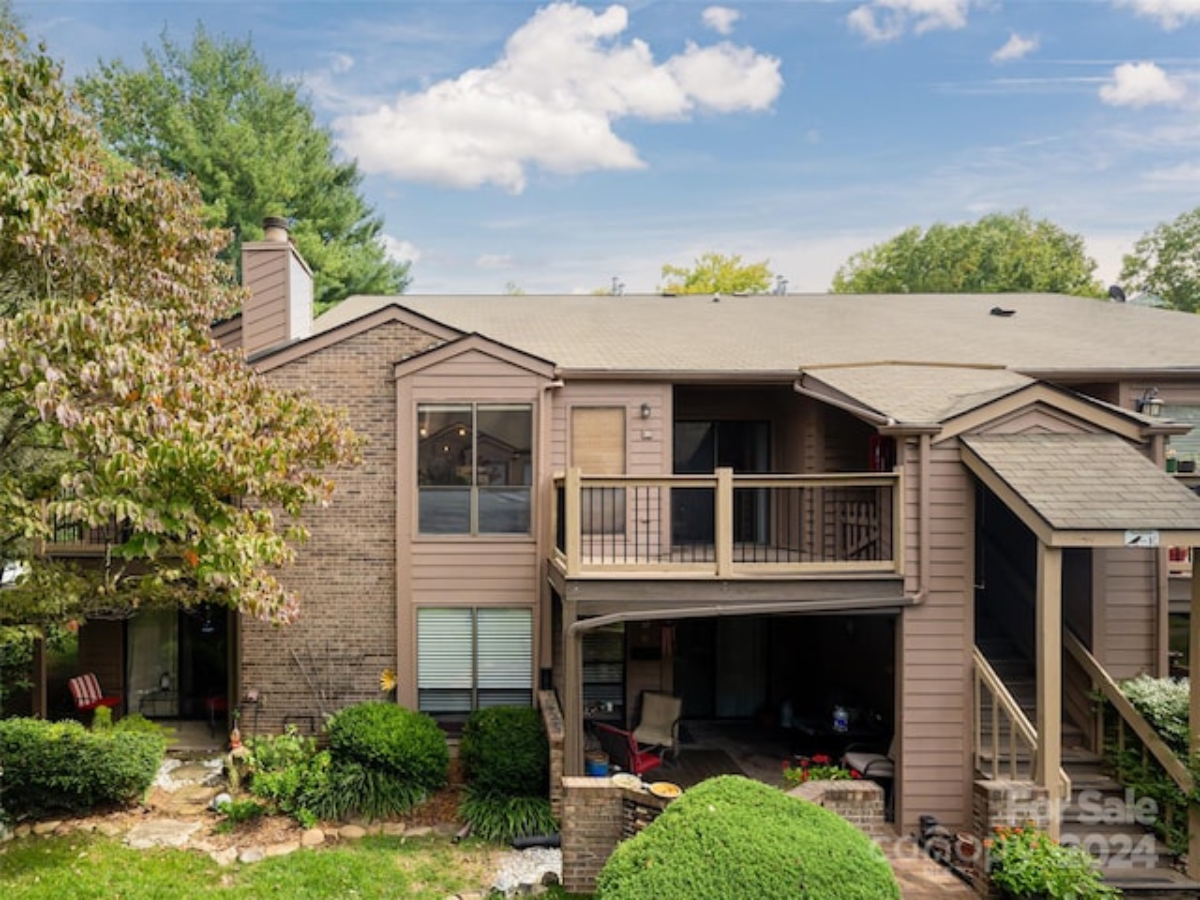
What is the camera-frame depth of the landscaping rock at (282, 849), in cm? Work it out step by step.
Opposite edges: (264, 852), (300, 846)
Real span parallel to the image plane ≈ 38.4 cm
Span in the image = √((300 − 264)² + (852 − 846)²) = 36 px
Focal length ≈ 710 px
Depth = focal length × real span ÷ span in the image = 710 × 38.4 ÷ 36 = 757.3 cm
